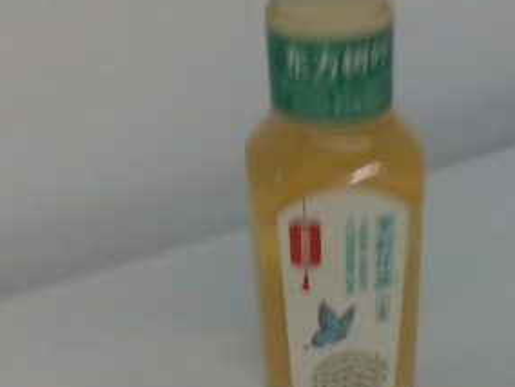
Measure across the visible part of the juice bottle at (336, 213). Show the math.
True size: about 5.7 cm
Opposite edges: (252, 213), (421, 213)
Size in pixels = 421 - 252 = 169 px
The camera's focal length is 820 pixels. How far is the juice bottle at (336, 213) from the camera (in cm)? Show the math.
Distance = focal length * true size / size in pixels = 820 * 5.7 / 169 = 27.7 cm
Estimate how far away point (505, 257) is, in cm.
45.8
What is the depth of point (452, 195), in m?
0.513
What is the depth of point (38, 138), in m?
0.456
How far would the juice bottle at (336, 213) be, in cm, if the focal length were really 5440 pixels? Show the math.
Distance = focal length * true size / size in pixels = 5440 * 5.7 / 169 = 183.5 cm
